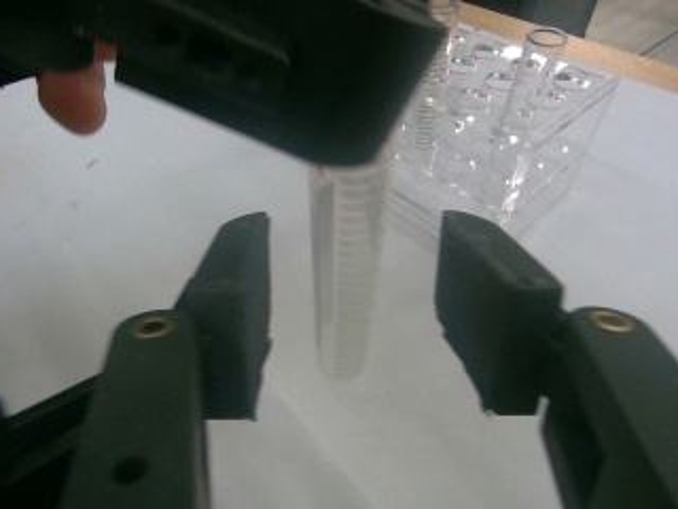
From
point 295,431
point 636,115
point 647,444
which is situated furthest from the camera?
point 636,115

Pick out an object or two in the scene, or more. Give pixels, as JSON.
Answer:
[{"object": "clear tube", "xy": [346, 264]}]

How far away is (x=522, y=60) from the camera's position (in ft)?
0.620

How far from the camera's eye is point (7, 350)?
20.2 cm

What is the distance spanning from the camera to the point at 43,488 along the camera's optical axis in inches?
2.33

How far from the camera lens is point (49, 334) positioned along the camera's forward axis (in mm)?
209

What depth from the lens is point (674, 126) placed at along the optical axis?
1.081 feet

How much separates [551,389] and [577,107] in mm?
176

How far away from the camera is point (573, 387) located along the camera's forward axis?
70 mm

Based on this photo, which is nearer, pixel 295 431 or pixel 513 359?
pixel 513 359

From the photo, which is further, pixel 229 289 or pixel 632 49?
pixel 632 49

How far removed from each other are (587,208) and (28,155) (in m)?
0.358

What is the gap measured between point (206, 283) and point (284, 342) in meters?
0.134

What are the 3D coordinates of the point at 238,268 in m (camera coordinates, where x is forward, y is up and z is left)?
(0.083, -0.002, 0.018)

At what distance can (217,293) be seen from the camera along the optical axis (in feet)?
0.249

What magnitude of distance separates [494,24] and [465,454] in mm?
477

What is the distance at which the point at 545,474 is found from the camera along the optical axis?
17.2cm

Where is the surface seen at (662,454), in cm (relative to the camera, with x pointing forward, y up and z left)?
(5.0, -2.1, -3.4)
